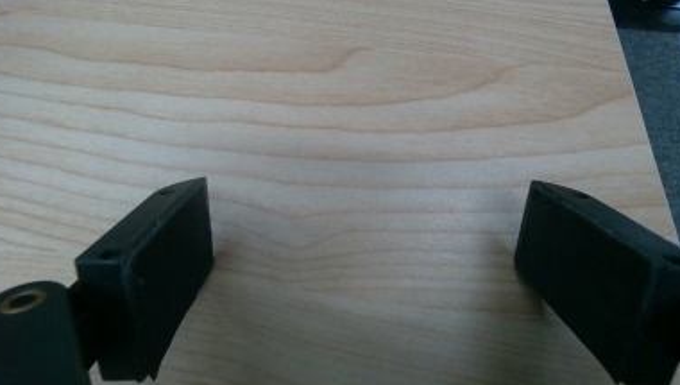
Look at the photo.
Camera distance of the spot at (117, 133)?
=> Roughly 12 cm from the viewpoint.
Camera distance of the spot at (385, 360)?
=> Roughly 9 cm from the viewpoint.
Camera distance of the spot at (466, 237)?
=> Roughly 11 cm from the viewpoint.
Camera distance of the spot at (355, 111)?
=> Roughly 12 cm from the viewpoint.
